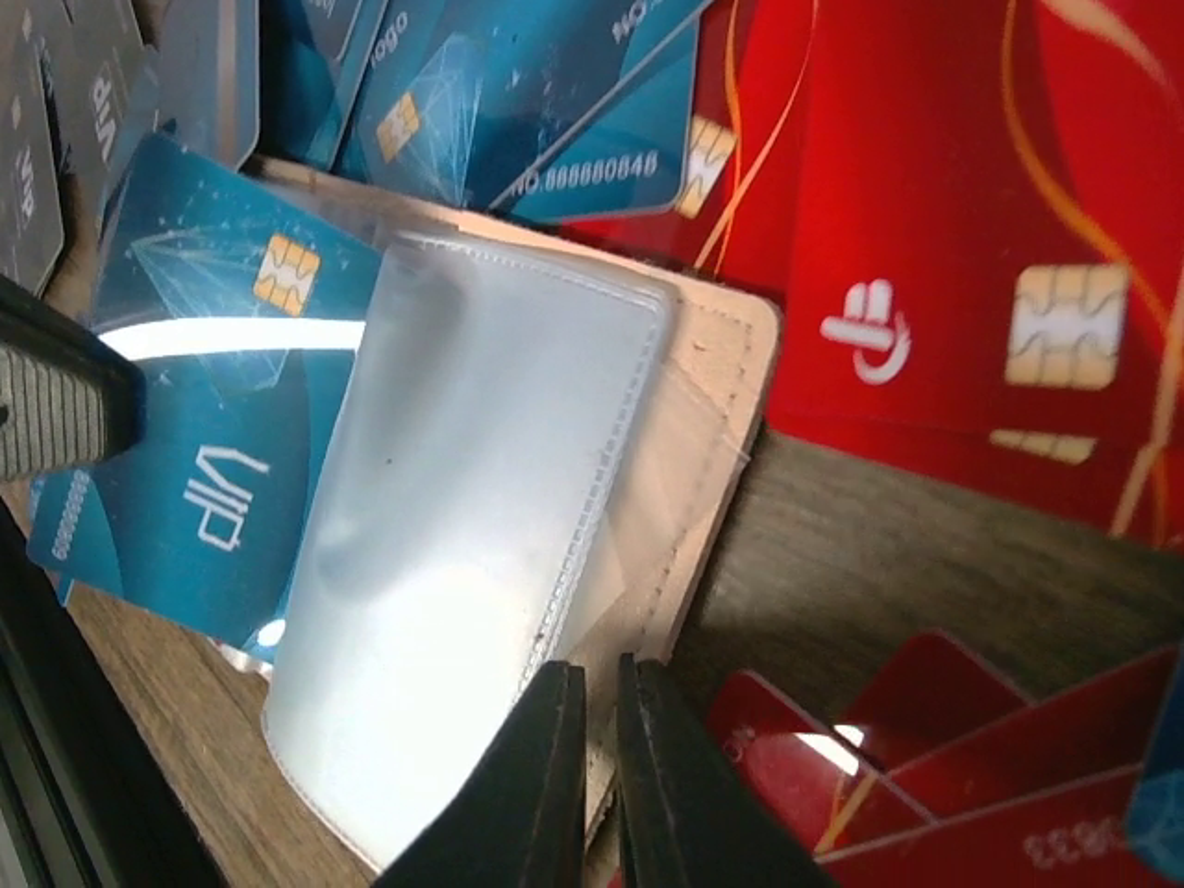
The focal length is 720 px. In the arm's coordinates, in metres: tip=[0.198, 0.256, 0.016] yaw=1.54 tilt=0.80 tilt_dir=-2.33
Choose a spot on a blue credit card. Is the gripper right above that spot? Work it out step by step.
Blue credit card: pixel (478, 84)
Where the gripper would land: (601, 703)
Offset right in the picture ≈ -0.025 m
Offset up in the picture ≈ 0.094 m
Picture right, in the arm's axes = (cos(yaw), sin(yaw)) = (cos(1.54), sin(1.54)) = (0.031, 1.000)
Picture up, in the arm's axes = (-sin(yaw), cos(yaw)) = (-1.000, 0.031)
Move = offset right × picture right + offset up × picture up = -0.025 × (0.031, 1.000) + 0.094 × (-1.000, 0.031) = (-0.095, -0.022) m
Goal = tip + move = (0.198, 0.256) + (-0.095, -0.022) = (0.103, 0.234) m
Length of the move = √((-0.095)² + (-0.022)²) = 0.098 m
Lined up (within 0.02 m)? 0.098 ≥ 0.02, so no
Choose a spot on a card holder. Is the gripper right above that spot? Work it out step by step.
Card holder: pixel (507, 361)
Where the gripper would land: (601, 703)
Offset right in the picture ≈ -0.011 m
Offset up in the picture ≈ 0.046 m
Picture right, in the arm's axes = (cos(yaw), sin(yaw)) = (cos(1.54), sin(1.54)) = (0.031, 1.000)
Picture up, in the arm's axes = (-sin(yaw), cos(yaw)) = (-1.000, 0.031)
Move = offset right × picture right + offset up × picture up = -0.011 × (0.031, 1.000) + 0.046 × (-1.000, 0.031) = (-0.046, -0.010) m
Goal = tip + move = (0.198, 0.256) + (-0.046, -0.010) = (0.152, 0.246) m
Length of the move = √((-0.046)² + (-0.010)²) = 0.047 m
Lined up (within 0.02 m)? 0.047 ≥ 0.02, so no
